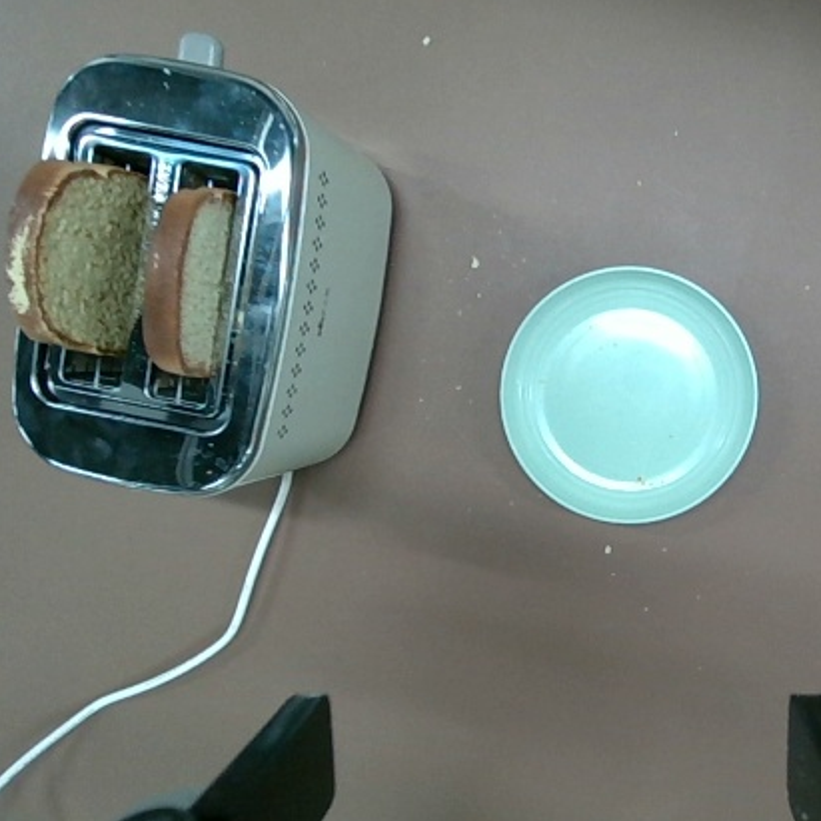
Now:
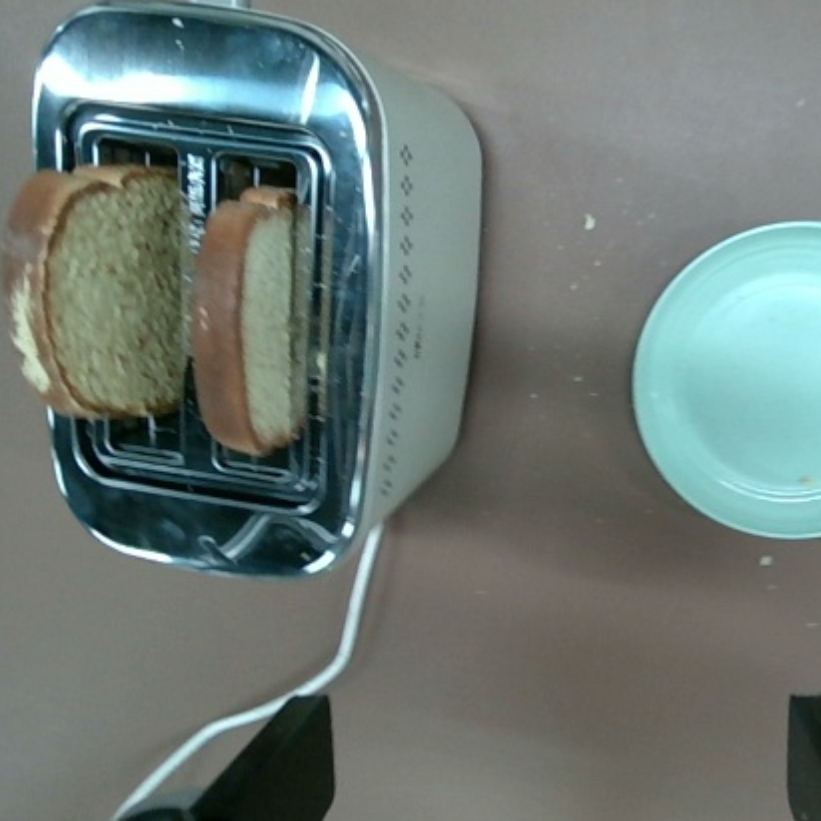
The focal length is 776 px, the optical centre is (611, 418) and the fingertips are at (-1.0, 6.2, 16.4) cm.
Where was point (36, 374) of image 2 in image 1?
[20, 299]
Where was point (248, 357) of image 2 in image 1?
[185, 295]
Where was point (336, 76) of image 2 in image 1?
[276, 117]
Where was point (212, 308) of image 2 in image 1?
[163, 253]
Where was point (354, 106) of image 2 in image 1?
[287, 137]
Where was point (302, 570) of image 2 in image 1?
[204, 485]
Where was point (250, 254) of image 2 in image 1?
[197, 222]
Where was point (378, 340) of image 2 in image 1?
[287, 305]
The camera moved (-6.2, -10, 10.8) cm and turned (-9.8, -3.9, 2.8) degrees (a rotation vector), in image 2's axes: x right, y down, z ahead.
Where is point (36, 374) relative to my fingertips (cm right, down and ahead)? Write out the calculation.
In image 1: (20, 299)
Lens distortion: small
Corrected for the turn = (20, 299) rotated by (9.8, 3.9, -2.8) degrees = (71, 196)
Parallax in y = 196 - 374 = -178 px
Pixels from centre = 196 - 418 = -222 px
Depth = (focal length * move down - pixels from centre * move ahead) / parallax = (776 * (-10) - (-222) * 10.8) / (-178) = (-7760 - (-2397.6)) / (-178) = -5362.4 / (-178) = 30.1 cm
Right of the camera ~ -22.6 cm
Down from the camera ~ -1.7 cm
From the fingertips = (right, down, depth) - fingertips = (-22.6, -1.7, 30.1) - (-1.0, 6.2, 16.4) = (-21.6, -7.9, 13.7) cm
If I closed now, would that point be between the fingertips? no
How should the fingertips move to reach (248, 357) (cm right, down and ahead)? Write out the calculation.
In image 1: (185, 295)
Lens distortion: small
Corrected for the turn = (185, 295) rotated by (9.8, 3.9, -2.8) degrees = (227, 181)
Parallax in y = 181 - 357 = -176 px
Pixels from centre = 181 - 418 = -237 px
Depth = (focal length * move down - pixels from centre * move ahead) / parallax = (776 * (-10) - (-237) * 10.8) / (-176) = (-7760 - (-2559.6)) / (-176) = -5200.4 / (-176) = 29.5 cm
Right of the camera = (x - centre x) * depth / focal length = (248 - 611) * 29.5 / 776 = -13.8 cm
Down from the camera = (y - centre y) * depth / focal length = (357 - 418) * 29.5 / 776 = -2.3 cm
From the fingertips = (right, down, depth) - fingertips = (-13.8, -2.3, 29.5) - (-1.0, 6.2, 16.4) = (-12.8, -8.5, 13.1) cm
If I closed now, would that point be between the fingertips? no
